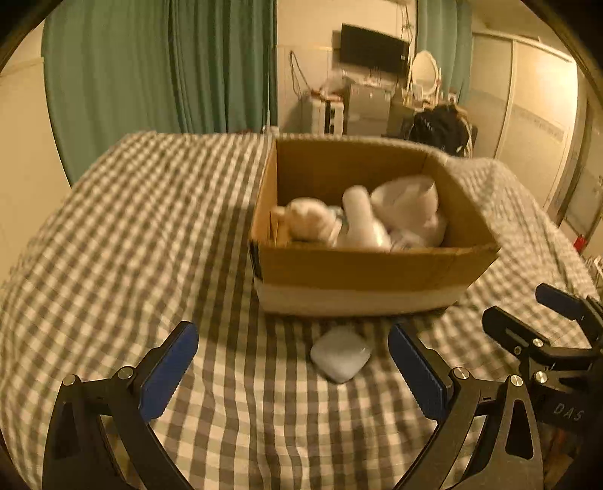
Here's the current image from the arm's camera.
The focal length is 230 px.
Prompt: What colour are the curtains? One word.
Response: Green

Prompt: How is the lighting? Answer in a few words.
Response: Dim and warm indoors

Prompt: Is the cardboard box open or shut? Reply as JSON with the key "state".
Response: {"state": "open"}

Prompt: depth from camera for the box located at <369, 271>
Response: Approx. 153 mm.

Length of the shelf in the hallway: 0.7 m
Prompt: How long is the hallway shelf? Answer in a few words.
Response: 0.7 m

